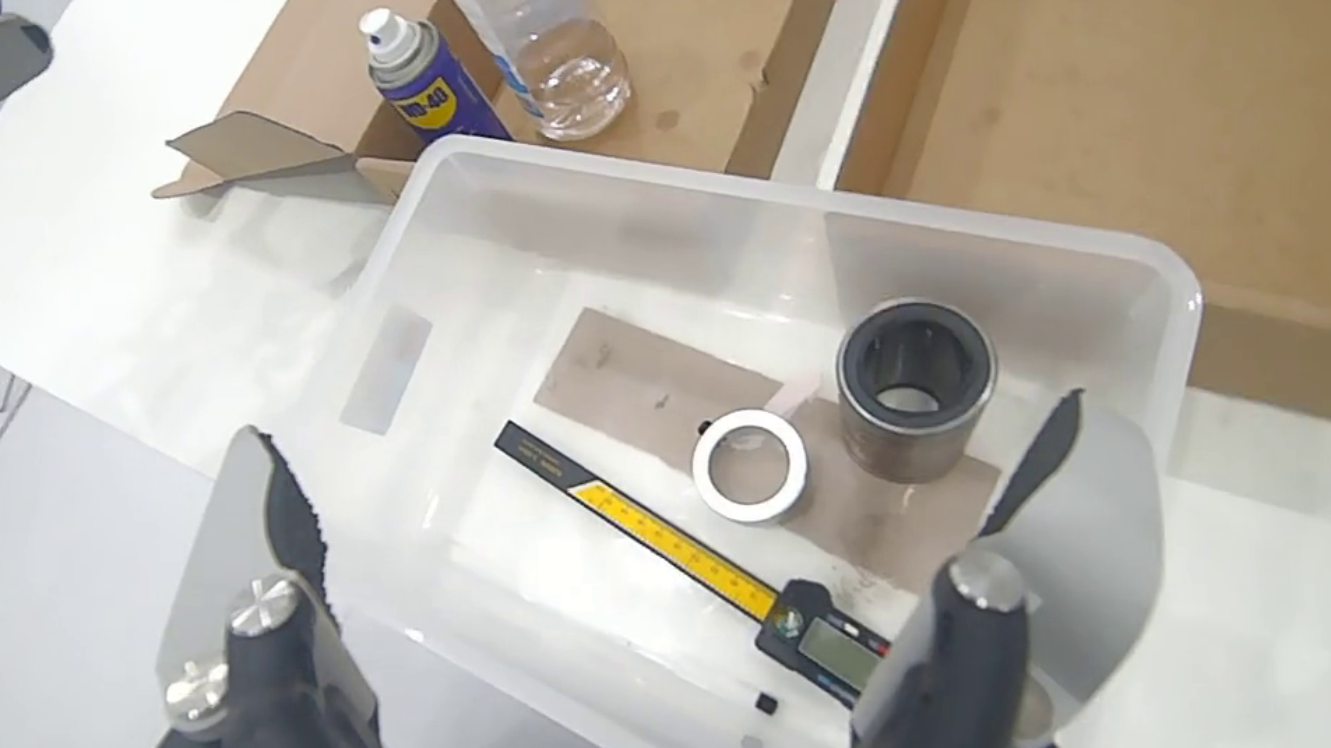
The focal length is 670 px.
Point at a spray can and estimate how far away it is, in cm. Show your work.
Pixel: (414, 66)
Endpoints: (393, 107), (458, 61)
Size in the image = √((458 − 393)² + (107 − 61)²) = 80 px
Physical size ≈ 4.1 cm
Distance = focal length × physical size ÷ size in the image = 670 × 4.1 ÷ 80 = 34.3 cm
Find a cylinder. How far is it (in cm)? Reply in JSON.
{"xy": [916, 367], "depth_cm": 25.2}
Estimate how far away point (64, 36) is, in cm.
72.4
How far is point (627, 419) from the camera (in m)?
0.333
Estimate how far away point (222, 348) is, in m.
0.454
